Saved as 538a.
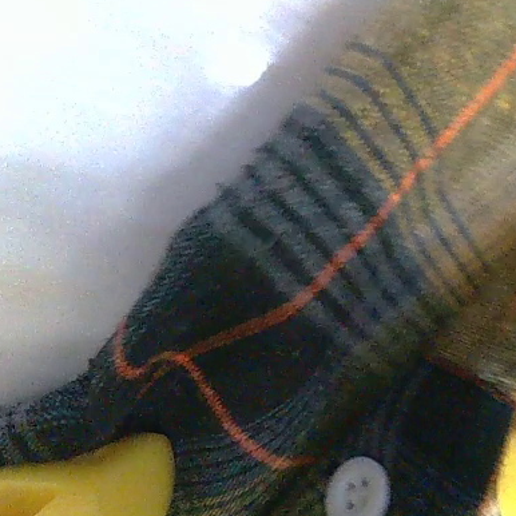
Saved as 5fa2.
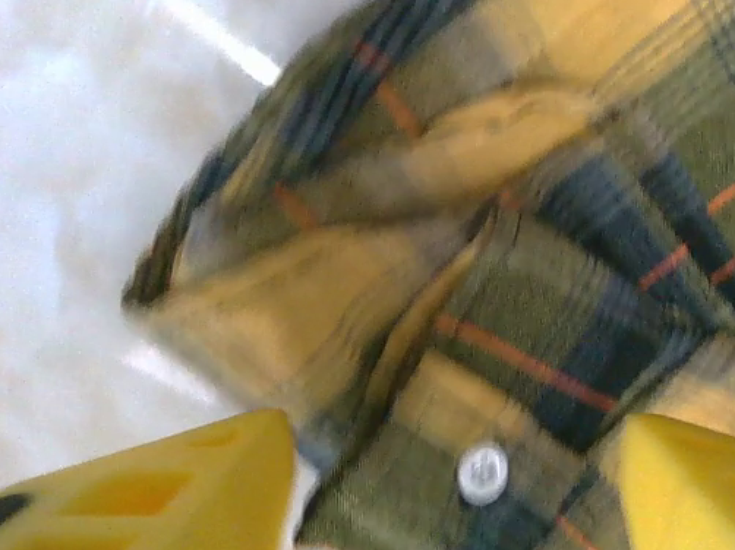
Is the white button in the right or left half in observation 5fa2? right
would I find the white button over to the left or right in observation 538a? right
